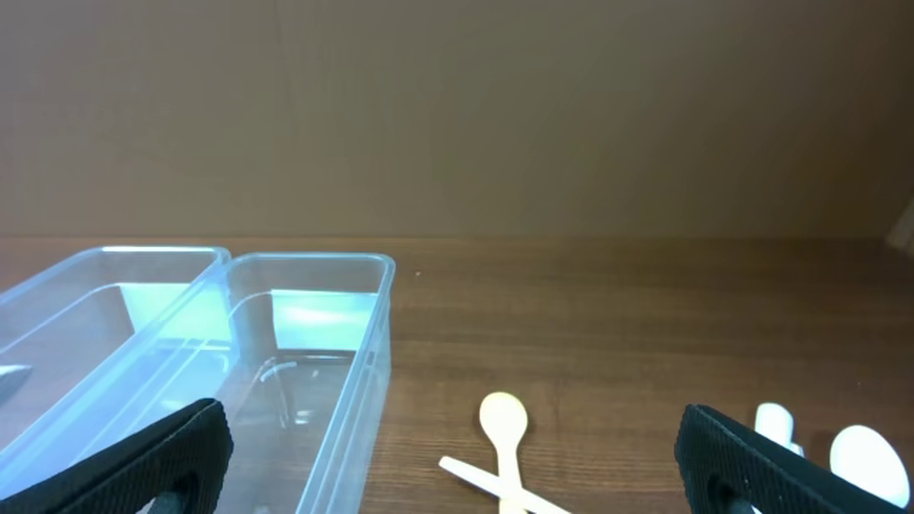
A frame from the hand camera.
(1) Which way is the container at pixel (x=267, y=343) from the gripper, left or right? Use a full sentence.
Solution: To reach the container at pixel (x=267, y=343), the hand has to go left.
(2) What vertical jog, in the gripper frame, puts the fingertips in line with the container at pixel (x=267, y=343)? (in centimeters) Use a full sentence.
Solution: In the tool frame, the vertical correction needed to align with the container at pixel (x=267, y=343) is 16.3 cm down.
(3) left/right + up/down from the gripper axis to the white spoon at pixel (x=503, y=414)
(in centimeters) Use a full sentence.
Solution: The in-plane displacement from the gripper axis to the white spoon at pixel (x=503, y=414) amounts to 3.6 cm to the right and 17.6 cm down.
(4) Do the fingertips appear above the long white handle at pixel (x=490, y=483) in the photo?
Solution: Yes.
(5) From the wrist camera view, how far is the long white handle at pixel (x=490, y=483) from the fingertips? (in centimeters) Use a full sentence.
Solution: The distance separating the long white handle at pixel (x=490, y=483) from the fingertips is 21.1 cm.
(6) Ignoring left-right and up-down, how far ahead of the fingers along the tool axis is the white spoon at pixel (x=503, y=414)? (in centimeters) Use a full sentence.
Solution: Along where the gripper points, the separation between its tips and the white spoon at pixel (x=503, y=414) is 18.9 cm.
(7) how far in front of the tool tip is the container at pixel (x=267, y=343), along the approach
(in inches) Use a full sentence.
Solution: Ignoring sideways offset, the container at pixel (x=267, y=343) is ahead of the fingertips along the gripper's pointing direction by 10.2 in.
